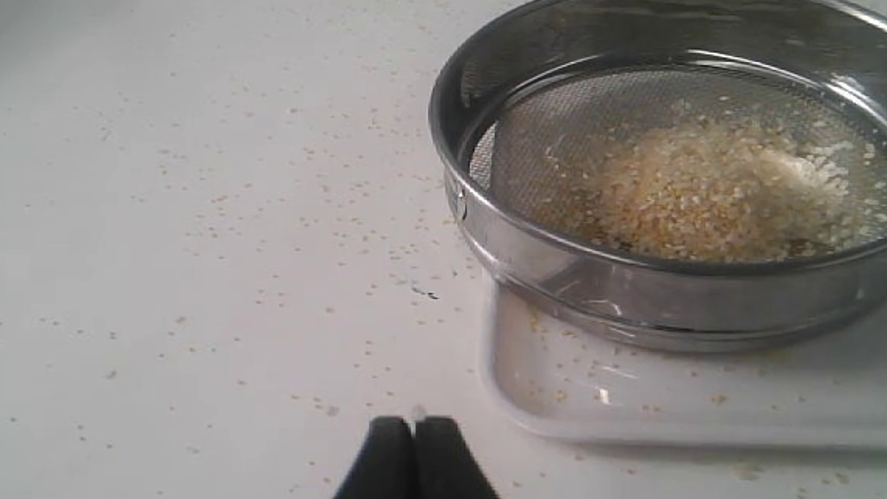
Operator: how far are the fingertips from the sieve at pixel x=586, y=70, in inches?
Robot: It measures 12.5 in.
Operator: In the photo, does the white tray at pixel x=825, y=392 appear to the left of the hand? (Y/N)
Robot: N
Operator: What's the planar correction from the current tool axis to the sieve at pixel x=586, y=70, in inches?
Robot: To center the sieve at pixel x=586, y=70 on the tool axis, the gripper moves 3.7 in right and 1.2 in up.
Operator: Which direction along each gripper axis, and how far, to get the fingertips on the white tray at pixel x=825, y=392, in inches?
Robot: It's 5.6 in right, 2.4 in down and 5.2 in forward in the gripper's frame.
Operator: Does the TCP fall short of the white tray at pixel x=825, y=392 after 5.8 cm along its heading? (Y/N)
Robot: Y
